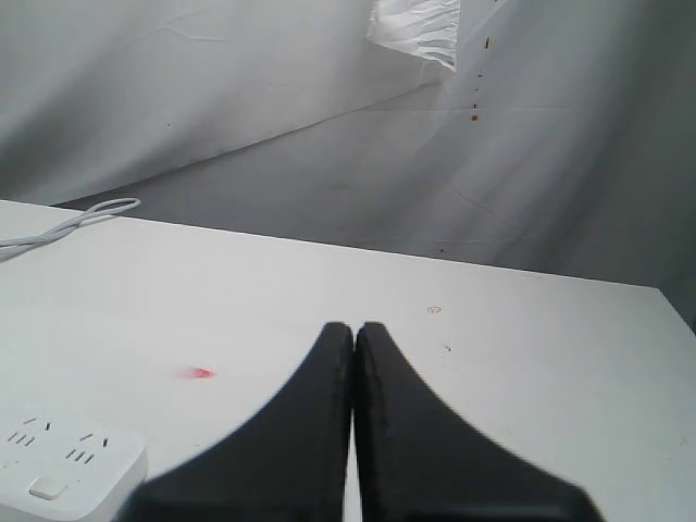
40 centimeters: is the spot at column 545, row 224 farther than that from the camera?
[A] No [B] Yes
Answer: B
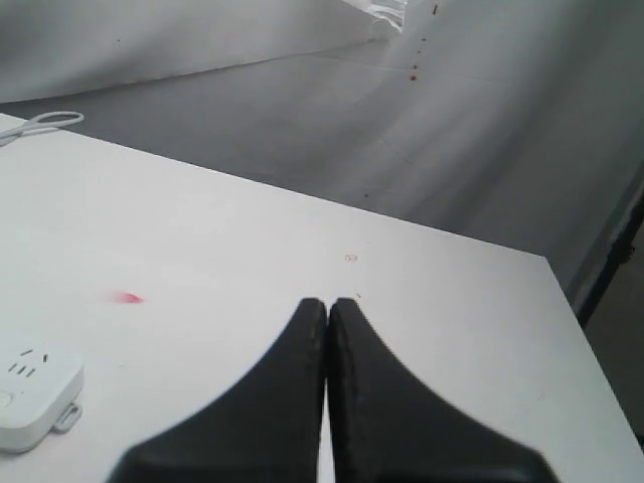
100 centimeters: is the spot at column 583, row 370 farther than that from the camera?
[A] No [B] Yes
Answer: A
